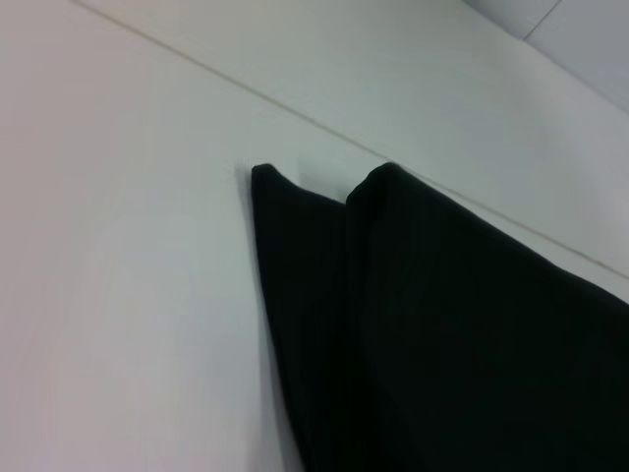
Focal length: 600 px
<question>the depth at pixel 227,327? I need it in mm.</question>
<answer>Approx. 233 mm.</answer>
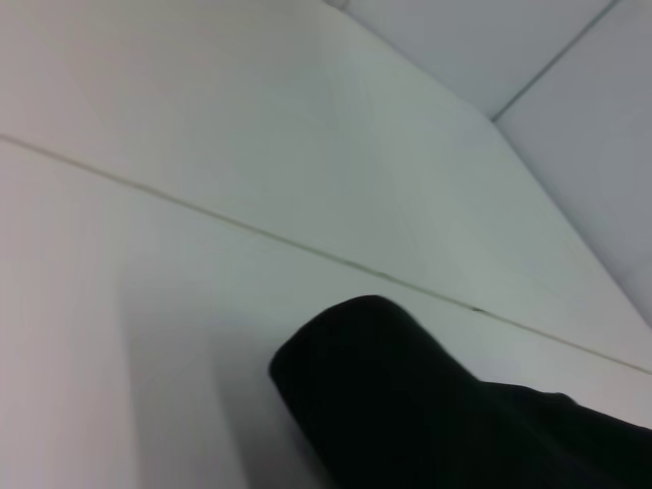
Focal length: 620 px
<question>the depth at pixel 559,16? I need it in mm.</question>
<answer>Approx. 960 mm.</answer>
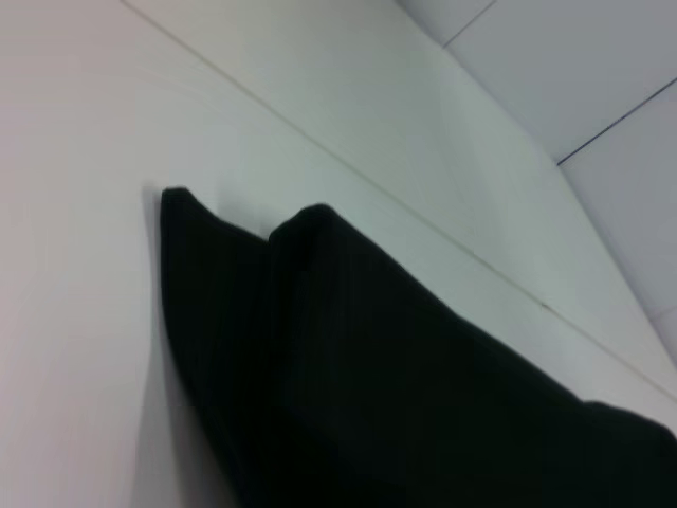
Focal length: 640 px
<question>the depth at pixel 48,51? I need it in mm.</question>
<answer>Approx. 288 mm.</answer>
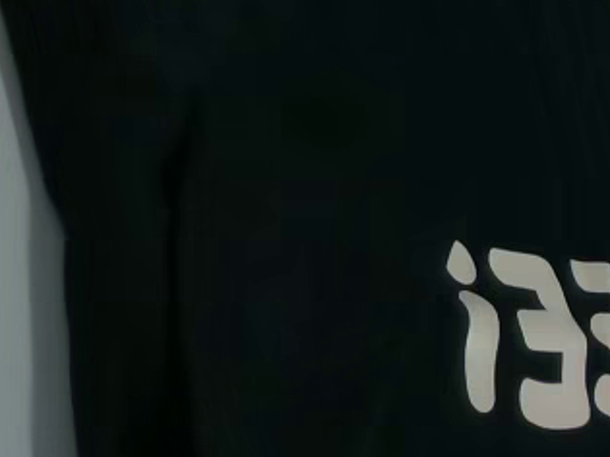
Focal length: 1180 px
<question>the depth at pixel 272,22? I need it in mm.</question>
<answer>Approx. 291 mm.</answer>
